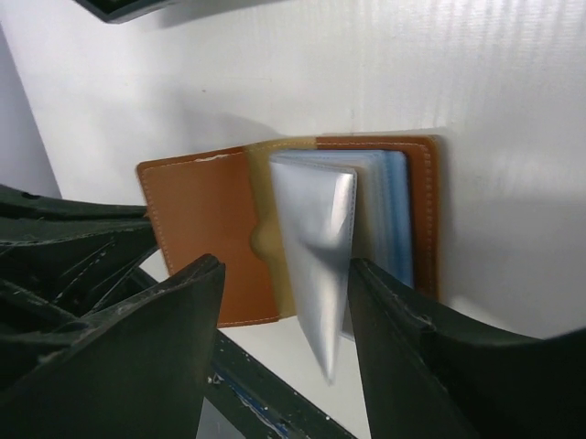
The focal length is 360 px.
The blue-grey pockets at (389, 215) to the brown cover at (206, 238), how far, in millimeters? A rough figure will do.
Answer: 98 millimetres.
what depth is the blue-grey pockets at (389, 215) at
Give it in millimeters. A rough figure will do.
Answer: 138 millimetres.
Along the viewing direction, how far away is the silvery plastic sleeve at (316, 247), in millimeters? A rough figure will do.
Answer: 154 millimetres.
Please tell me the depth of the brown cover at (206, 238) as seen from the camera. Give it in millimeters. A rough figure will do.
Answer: 190 millimetres.
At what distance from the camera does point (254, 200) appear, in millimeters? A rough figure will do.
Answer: 183 millimetres.
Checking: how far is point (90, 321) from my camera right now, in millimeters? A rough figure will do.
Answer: 76 millimetres.
